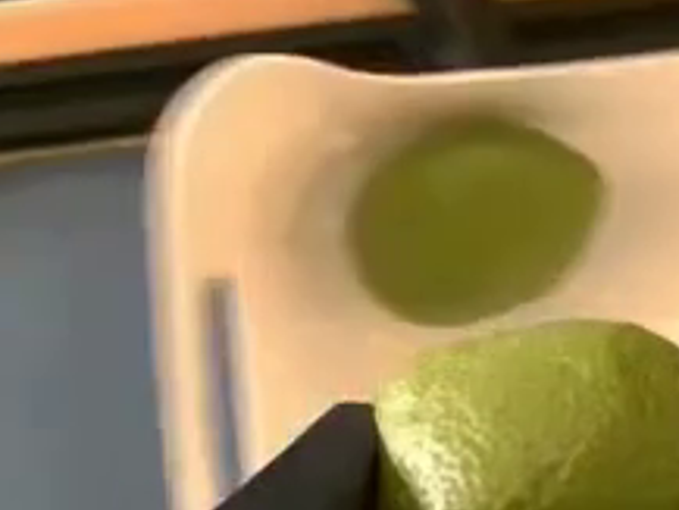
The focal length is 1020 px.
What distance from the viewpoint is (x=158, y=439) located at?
0.969 feet

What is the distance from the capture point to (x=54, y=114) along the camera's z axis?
12.14 inches

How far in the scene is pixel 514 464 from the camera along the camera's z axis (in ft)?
0.263

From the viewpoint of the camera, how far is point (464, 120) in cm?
24.6

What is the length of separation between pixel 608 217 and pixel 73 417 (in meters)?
0.163

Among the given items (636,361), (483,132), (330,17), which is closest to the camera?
(636,361)

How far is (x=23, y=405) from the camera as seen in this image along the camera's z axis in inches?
11.98

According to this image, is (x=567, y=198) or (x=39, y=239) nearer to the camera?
(x=567, y=198)

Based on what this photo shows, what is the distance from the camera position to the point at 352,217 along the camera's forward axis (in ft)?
0.841

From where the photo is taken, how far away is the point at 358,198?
254mm

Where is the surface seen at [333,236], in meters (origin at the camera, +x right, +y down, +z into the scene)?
(-0.001, -0.005, 0.259)

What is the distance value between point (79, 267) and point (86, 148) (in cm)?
3.5

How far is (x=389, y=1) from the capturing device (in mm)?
293

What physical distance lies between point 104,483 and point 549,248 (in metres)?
0.144

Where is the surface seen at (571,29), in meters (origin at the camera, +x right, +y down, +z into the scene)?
(0.064, -0.062, 0.275)

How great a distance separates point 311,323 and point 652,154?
3.98 inches

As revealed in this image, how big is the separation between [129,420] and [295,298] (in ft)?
0.232

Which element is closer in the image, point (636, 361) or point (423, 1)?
point (636, 361)

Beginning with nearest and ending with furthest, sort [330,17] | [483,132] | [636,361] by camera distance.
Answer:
[636,361] → [483,132] → [330,17]

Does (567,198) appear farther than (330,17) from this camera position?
No

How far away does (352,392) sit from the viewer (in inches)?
10.66

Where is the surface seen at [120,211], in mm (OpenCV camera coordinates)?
(-62, -12, 305)

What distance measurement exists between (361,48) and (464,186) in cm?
6.1
